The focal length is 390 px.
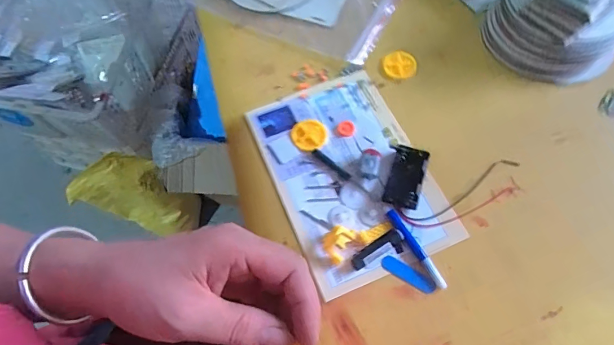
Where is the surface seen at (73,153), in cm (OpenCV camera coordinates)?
(-68.1, -5.7, 115.0)

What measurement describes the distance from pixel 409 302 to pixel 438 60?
0.859 ft

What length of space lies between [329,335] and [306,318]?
0.322ft

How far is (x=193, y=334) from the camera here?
0.722ft

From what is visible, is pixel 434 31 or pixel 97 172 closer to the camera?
pixel 434 31

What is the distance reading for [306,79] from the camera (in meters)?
0.429

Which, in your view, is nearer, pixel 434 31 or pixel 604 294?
pixel 604 294

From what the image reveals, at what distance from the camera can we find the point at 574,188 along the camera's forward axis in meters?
0.358

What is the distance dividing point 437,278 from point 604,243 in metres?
0.149

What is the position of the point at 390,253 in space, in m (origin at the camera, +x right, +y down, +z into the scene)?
(0.072, 0.071, 0.342)

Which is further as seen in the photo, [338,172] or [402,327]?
[338,172]

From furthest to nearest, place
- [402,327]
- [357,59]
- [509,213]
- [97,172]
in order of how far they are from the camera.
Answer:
[97,172], [357,59], [509,213], [402,327]

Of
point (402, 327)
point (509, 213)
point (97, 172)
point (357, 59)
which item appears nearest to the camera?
point (402, 327)

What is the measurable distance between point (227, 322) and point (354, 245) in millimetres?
150

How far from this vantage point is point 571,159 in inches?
14.57

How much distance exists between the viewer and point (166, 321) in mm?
217

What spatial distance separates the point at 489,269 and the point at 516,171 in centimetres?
9.9

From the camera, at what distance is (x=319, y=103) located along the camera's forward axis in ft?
1.357

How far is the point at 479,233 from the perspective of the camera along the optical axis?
1.140 feet

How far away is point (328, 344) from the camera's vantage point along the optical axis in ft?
1.028

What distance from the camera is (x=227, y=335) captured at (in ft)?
0.736

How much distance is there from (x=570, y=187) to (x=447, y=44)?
192 millimetres

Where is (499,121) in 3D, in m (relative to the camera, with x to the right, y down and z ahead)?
(0.191, -0.051, 0.392)
